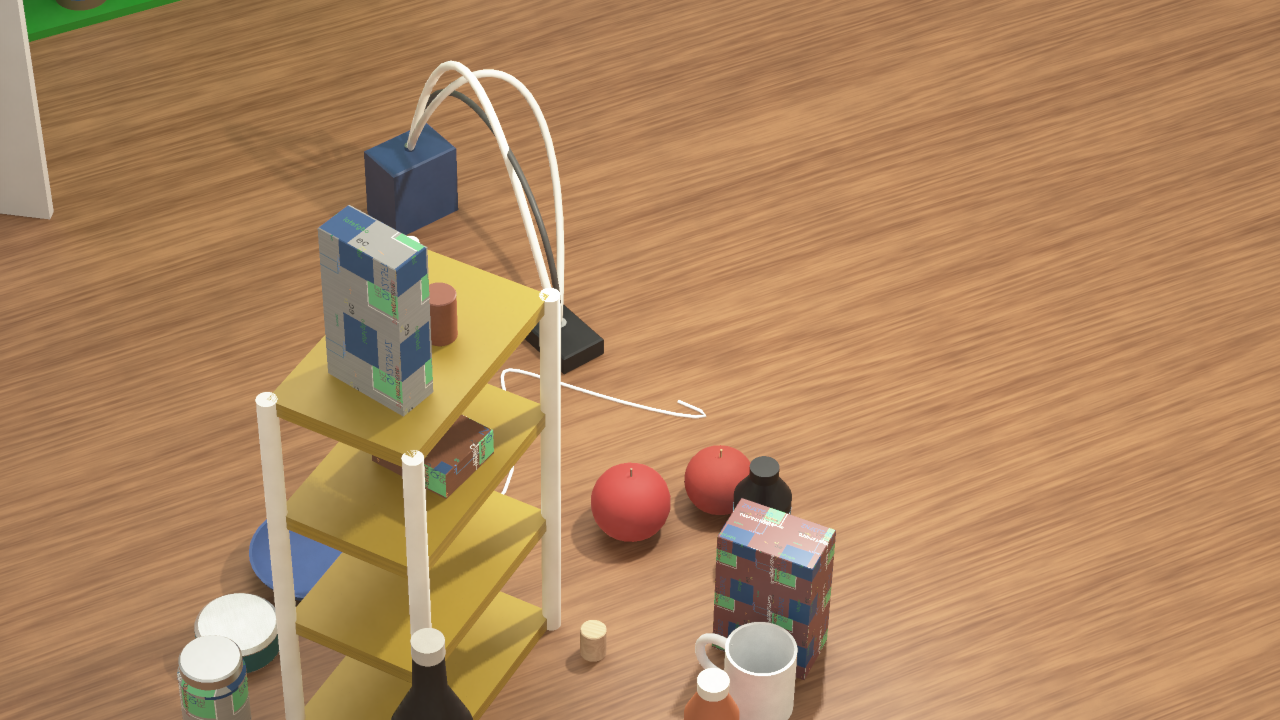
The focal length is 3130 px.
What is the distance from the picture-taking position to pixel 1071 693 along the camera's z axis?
310.5cm

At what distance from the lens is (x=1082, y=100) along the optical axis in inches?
149.57

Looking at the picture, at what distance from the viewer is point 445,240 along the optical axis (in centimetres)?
359.2

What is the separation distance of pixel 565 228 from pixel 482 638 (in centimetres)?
65.3

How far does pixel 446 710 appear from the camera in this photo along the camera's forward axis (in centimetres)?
278.2

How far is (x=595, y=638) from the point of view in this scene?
10.178 feet

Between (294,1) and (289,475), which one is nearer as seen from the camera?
(289,475)

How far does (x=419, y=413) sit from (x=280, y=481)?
160mm

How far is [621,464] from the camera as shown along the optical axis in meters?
3.231

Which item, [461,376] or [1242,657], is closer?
[461,376]

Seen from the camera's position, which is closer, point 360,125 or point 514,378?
point 514,378

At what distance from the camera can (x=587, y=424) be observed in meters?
3.374

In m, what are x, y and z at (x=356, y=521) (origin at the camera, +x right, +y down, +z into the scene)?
(-0.258, 0.147, 2.843)

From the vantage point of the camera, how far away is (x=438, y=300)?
2.776 m

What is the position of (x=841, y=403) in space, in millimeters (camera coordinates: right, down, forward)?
(219, 47, 3404)

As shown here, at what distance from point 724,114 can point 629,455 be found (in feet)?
1.953

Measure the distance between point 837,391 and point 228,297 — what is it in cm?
69.3
